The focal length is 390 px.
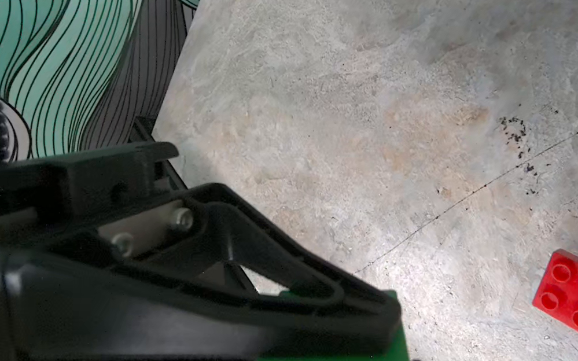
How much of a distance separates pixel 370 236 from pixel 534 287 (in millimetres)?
132

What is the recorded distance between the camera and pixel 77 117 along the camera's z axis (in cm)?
62.7

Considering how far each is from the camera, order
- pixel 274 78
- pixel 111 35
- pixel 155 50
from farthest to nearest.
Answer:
pixel 155 50 → pixel 111 35 → pixel 274 78

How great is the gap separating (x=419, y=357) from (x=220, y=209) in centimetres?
25.8

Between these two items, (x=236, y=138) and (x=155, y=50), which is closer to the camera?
(x=236, y=138)

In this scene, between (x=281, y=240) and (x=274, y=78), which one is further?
(x=274, y=78)

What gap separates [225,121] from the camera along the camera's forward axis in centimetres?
49.7

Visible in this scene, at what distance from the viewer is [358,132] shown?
36.1 cm

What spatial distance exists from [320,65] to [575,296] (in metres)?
0.286

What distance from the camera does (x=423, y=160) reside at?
31.7cm

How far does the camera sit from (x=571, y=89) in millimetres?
247

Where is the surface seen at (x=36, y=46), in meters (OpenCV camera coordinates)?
(-0.334, -0.168, 0.546)

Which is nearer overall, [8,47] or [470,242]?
[470,242]

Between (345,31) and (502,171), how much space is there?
0.194 metres

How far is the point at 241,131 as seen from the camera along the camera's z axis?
476mm

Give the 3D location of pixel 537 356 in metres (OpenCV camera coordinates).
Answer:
(0.169, 0.111, 0.256)

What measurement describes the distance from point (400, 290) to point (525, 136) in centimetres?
15.0

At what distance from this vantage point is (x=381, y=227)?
1.115 ft

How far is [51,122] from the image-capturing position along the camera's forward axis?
614 millimetres

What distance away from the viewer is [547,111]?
0.840 ft

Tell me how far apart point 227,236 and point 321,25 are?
322 mm

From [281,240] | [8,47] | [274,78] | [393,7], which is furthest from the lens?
[8,47]

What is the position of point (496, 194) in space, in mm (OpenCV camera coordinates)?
(154, 10, 277)
